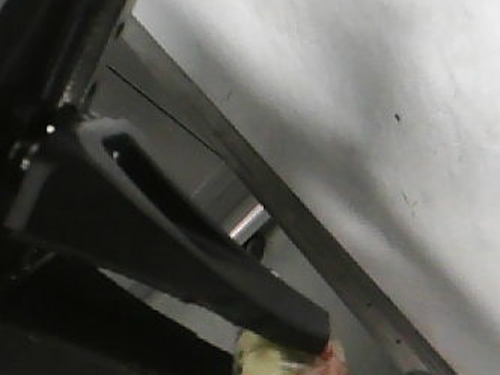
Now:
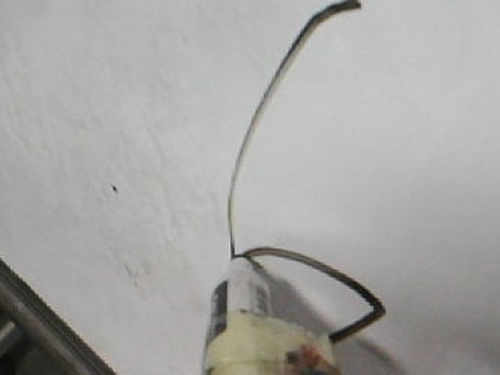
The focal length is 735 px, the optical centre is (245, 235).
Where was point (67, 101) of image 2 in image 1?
[352, 25]
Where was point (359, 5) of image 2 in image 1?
out of view
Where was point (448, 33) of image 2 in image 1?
out of view
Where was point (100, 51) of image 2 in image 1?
out of view
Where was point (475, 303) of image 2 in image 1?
out of view
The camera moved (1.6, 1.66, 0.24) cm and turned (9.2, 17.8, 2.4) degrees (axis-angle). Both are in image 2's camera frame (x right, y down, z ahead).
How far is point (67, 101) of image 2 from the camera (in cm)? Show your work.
Same point in image 1: (352, 25)
Lens distortion: small
Corrected for the turn = (352, 25) rotated by (-9.2, -17.8, -2.4) degrees = (115, 149)
Disparity in x = 115 − 67 = 48 px
Pixels from centre = 115 − 245 = -130 px
Depth = (focal length × move right − pixels from centre × move ahead) ÷ disparity = (735 × 1.6 − (-130) × 0.24) ÷ 48 = (1176 − (-31.2)) ÷ 48 = 1207.2 ÷ 48 = 25.2 cm
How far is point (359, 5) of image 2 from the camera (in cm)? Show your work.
Same point in image 1: out of view, so can't triangulate
Estimated depth ≈ 16.2 cm
